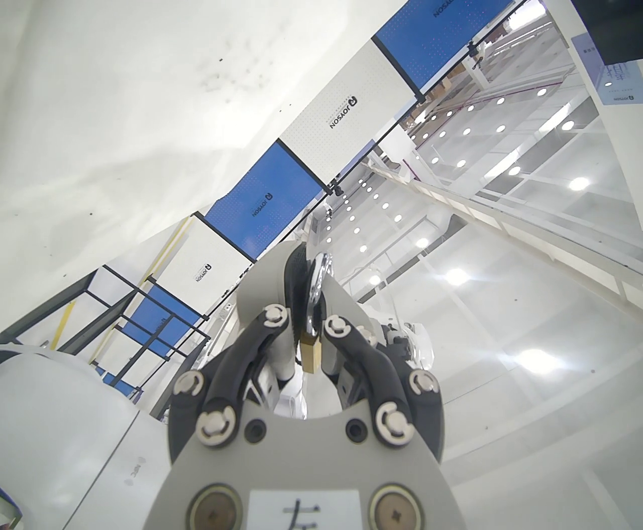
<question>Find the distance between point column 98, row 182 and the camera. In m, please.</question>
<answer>0.15m</answer>
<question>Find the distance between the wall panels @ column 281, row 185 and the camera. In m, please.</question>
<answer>3.04m</answer>
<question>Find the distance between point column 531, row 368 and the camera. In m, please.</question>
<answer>5.30m</answer>
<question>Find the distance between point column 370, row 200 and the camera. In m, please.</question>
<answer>8.92m</answer>
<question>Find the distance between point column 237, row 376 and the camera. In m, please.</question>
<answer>0.07m</answer>
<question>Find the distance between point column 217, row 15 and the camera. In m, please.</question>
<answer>0.11m</answer>
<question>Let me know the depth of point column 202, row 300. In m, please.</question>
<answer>4.03m</answer>
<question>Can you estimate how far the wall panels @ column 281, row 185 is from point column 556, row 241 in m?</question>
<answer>6.37m</answer>
